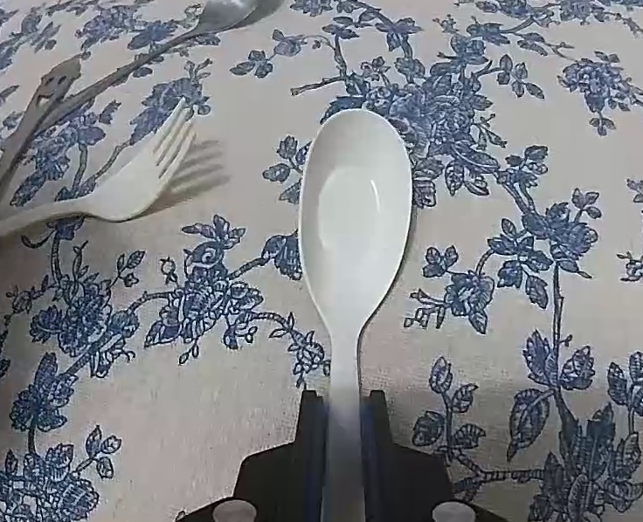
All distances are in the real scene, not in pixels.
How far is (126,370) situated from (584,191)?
0.154m

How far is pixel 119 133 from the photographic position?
0.621 ft

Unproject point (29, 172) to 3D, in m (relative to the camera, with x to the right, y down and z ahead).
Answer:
(-0.112, -0.035, 0.182)

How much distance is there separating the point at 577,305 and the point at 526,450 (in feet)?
0.154

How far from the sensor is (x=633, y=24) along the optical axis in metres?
0.227

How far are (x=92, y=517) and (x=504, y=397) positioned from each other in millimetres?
110

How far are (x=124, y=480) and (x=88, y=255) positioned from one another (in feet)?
0.238

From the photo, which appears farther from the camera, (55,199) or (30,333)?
(55,199)

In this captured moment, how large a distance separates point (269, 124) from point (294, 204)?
0.039 meters

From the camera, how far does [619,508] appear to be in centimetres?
11.0

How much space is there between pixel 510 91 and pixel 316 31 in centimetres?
8.6

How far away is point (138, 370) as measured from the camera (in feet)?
0.452

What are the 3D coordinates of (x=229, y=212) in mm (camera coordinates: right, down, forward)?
(-29, -15, 166)

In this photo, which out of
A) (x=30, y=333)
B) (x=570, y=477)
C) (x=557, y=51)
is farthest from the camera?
(x=557, y=51)

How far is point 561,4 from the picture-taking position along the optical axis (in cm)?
23.5

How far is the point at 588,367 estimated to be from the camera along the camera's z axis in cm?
13.2

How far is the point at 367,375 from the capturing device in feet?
0.440

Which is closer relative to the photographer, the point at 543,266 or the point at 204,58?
the point at 543,266

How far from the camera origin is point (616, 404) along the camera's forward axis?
12.5 centimetres

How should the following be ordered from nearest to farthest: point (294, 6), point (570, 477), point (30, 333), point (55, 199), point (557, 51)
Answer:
point (570, 477), point (30, 333), point (55, 199), point (557, 51), point (294, 6)

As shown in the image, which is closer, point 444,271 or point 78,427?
point 78,427

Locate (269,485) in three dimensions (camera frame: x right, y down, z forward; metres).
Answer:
(-0.010, 0.040, 0.090)

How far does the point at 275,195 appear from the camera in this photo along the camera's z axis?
0.552 ft
